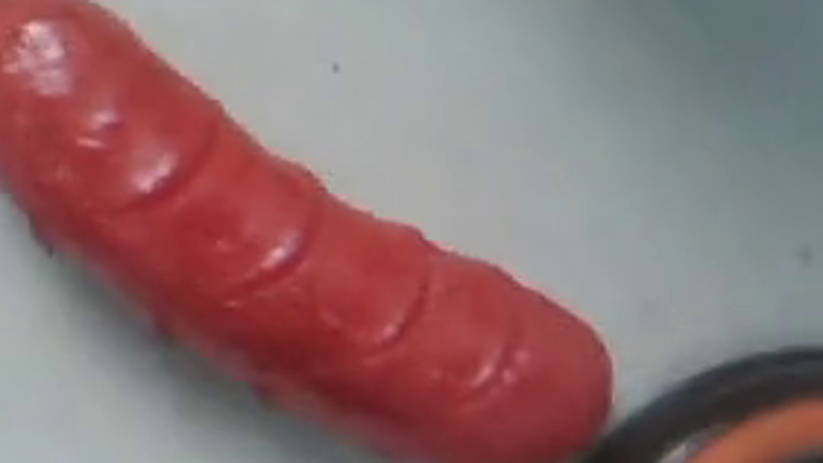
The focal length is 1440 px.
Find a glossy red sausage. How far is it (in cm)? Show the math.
Pixel: (408, 344)
Endpoints: (200, 345), (312, 173)
Size in the image = √((312 - 200)² + (345 - 173)²) = 205 px
Physical size ≈ 2.6 cm
Distance from the camera = focal length × physical size / size in the image = 1440 × 2.6 / 205 = 18.3 cm
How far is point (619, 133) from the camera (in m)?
0.203
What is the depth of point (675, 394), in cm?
20.1
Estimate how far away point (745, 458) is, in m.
0.192
